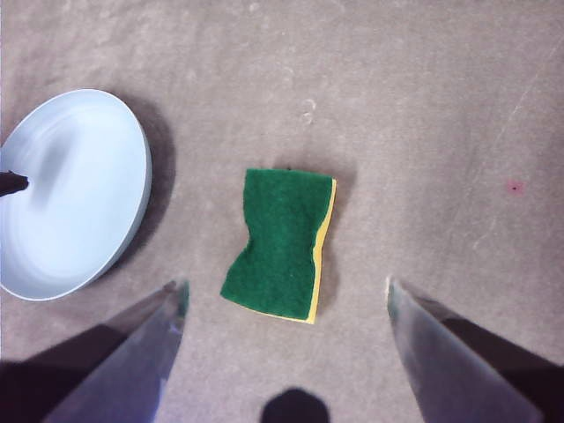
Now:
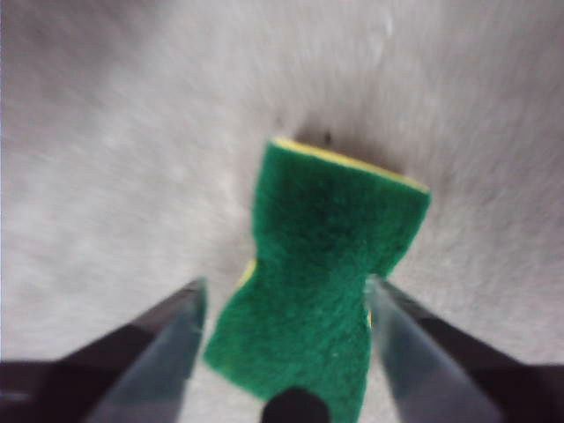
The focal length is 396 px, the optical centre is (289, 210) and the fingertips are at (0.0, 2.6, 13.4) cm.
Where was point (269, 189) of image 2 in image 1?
[249, 192]
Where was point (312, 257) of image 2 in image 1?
[273, 222]
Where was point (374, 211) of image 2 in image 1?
[303, 192]
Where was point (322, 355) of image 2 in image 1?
[284, 276]
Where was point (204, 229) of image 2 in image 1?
[223, 235]
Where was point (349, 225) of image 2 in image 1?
[291, 202]
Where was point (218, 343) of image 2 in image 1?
[229, 282]
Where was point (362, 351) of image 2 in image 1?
[307, 271]
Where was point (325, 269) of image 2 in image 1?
[280, 227]
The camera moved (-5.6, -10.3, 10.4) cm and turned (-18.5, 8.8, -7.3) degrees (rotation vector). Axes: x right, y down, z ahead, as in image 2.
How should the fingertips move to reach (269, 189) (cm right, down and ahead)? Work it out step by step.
Same point in image 1: (249, 192)
Lens distortion: small
Without the rotation = (249, 192) rotated by (18.5, -8.8, 7.3) degrees = (192, 45)
Parallax in y = 45 − 189 = -144 px
Pixels from centre = 45 − 210 = -165 px
Depth = (focal length × move down − pixels from centre × move ahead) / parallax = (396 × (-10.3) − (-165) × 10.4) / (-144) = (-4078.8 − (-1716)) / (-144) = -2362.8 / (-144) = 16.4 cm
Right of the camera = (x − centre x) × depth / focal length = (269 − 289) × 16.4 / 396 = -0.8 cm
Down from the camera = (y − centre y) × depth / focal length = (189 − 210) × 16.4 / 396 = -0.9 cm
From the fingertips = (right, down, depth) − fingertips = (-0.8, -0.9, 16.4) − (0.0, 2.6, 13.4) = (-0.8, -3.5, 3.0) cm
Would the fingertips close on that exact spot? no
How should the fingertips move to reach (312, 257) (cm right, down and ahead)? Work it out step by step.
Same point in image 1: (273, 222)
Lens distortion: small
Without the rotation = (273, 222) rotated by (18.5, -8.8, 7.3) degrees = (216, 83)
Parallax in y = 83 − 257 = -174 px
Pixels from centre = 83 − 210 = -127 px
Depth = (focal length × move down − pixels from centre × move ahead) / parallax = (396 × (-10.3) − (-127) × 10.4) / (-174) = (-4078.8 − (-1320.8)) / (-174) = -2758 / (-174) = 15.9 cm
Right of the camera = (x − centre x) × depth / focal length = (312 − 289) × 15.9 / 396 = 0.9 cm
Down from the camera = (y − centre y) × depth / focal length = (257 − 210) × 15.9 / 396 = 1.9 cm
From the fingertips = (right, down, depth) − fingertips = (0.9, 1.9, 15.9) − (0.0, 2.6, 13.4) = (0.9, -0.7, 2.5) cm
Would the fingertips close on that exact spot? no
